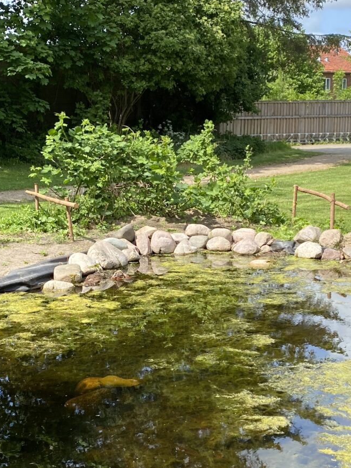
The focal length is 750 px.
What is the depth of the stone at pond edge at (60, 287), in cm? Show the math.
Endpoints: (42, 286), (76, 289)
Actual size: about 33.0 cm
Size in pixels = sqrt((76 - 42)^2 + (289 - 286)^2) = 34 px
Distance = focal length * actual size / size in pixels = 750 * 33.0 / 34 = 727.9 cm
